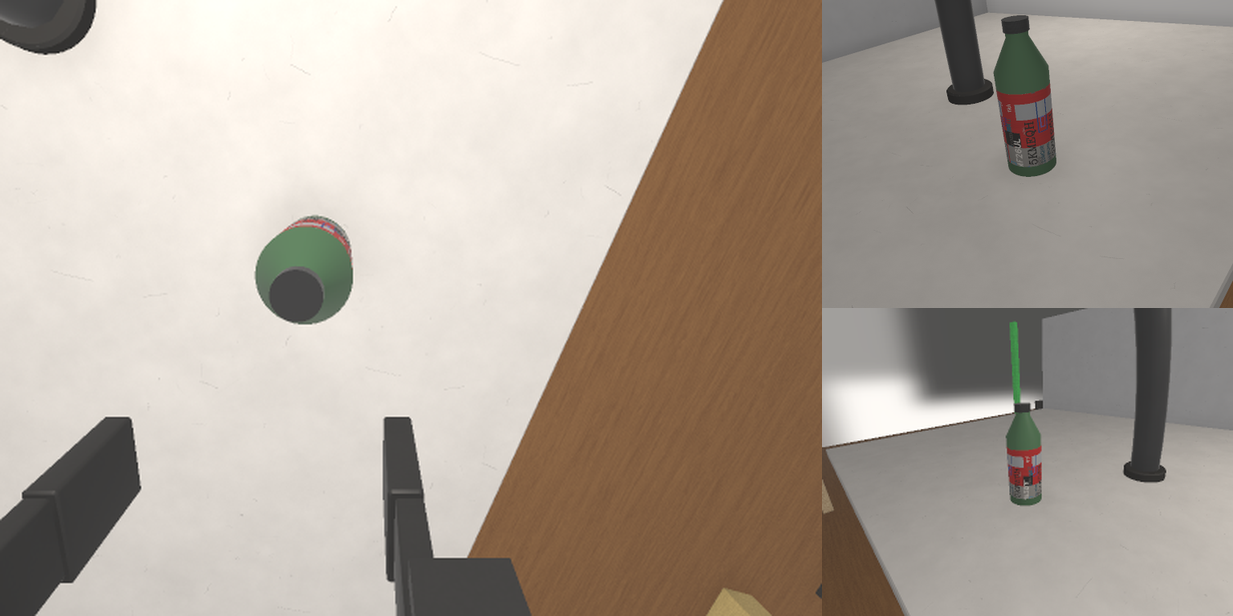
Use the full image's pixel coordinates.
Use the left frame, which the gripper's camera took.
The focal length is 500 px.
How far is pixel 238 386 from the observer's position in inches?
18.77

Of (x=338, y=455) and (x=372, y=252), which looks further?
(x=338, y=455)

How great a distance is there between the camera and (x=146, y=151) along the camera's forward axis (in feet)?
1.367

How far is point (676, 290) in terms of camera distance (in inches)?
53.95

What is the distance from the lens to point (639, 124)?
46.6 cm

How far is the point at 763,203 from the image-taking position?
4.399 ft

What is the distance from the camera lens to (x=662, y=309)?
1378mm

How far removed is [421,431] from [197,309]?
249mm

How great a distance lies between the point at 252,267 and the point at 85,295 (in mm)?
154

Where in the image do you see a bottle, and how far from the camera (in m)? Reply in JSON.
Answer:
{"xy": [300, 282], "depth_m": 0.275}

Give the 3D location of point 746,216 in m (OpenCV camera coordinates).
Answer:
(0.843, -0.232, 1.344)

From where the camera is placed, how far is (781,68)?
126.4 cm

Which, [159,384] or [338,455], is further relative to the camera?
[338,455]

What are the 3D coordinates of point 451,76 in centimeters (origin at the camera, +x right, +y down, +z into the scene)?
(3.4, -19.6, 43.5)

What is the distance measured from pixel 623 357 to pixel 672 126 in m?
0.584

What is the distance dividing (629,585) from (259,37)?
5.861 ft

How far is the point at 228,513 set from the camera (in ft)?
1.667
